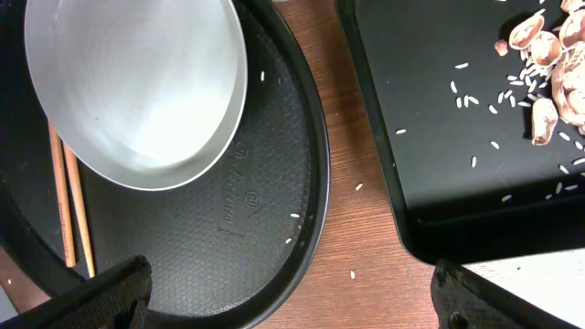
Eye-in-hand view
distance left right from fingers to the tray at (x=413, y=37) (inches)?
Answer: 3.0 in right, approximately.
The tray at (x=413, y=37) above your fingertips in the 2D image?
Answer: Yes.
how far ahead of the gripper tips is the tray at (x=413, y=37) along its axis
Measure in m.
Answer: I'd say 0.130 m.
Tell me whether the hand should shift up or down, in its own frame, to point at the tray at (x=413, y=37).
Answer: Shift up.
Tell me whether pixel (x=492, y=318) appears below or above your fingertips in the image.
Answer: Pixel (x=492, y=318) appears below the fingertips in the image.
